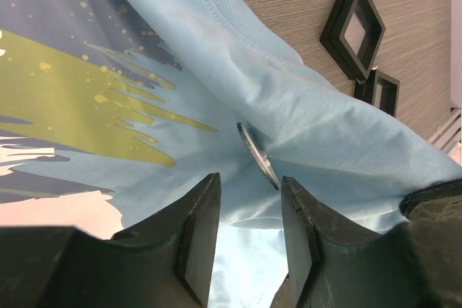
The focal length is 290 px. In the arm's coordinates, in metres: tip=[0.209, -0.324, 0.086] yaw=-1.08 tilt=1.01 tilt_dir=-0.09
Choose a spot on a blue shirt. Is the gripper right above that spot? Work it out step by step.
Blue shirt: at (320, 118)
Spot straight below the gripper: (190, 168)
Error right in the image ~ 0.016 m
Error up in the image ~ 0.032 m
Image right, in the arm's axes = (cos(yaw), sin(yaw)) = (cos(-1.08), sin(-1.08)) = (0.471, -0.882)
Image up, in the arm's axes = (-sin(yaw), cos(yaw)) = (0.882, 0.471)
Move = error right * image right + error up * image up = 0.016 * (0.471, -0.882) + 0.032 * (0.882, 0.471) = (0.036, 0.001) m
Goal = tip + move = (0.209, -0.324) + (0.036, 0.001) = (0.245, -0.323) m
Length of the move = sqrt(0.036**2 + 0.001**2) = 0.036 m
Lined up (within 0.02 m)? 0.036 >= 0.02, so no
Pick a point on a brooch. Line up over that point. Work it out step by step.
Brooch: at (259, 156)
Spot straight below the gripper: (190, 168)
Error right in the image ~ 0.001 m
Error up in the image ~ 0.014 m
Image right, in the arm's axes = (cos(yaw), sin(yaw)) = (cos(-1.08), sin(-1.08)) = (0.471, -0.882)
Image up, in the arm's axes = (-sin(yaw), cos(yaw)) = (0.882, 0.471)
Move = error right * image right + error up * image up = 0.001 * (0.471, -0.882) + 0.014 * (0.882, 0.471) = (0.013, 0.006) m
Goal = tip + move = (0.209, -0.324) + (0.013, 0.006) = (0.222, -0.318) m
Length of the move = sqrt(0.013**2 + 0.006**2) = 0.014 m
Already lined up (within 0.02 m)? 0.014 < 0.02, so yes
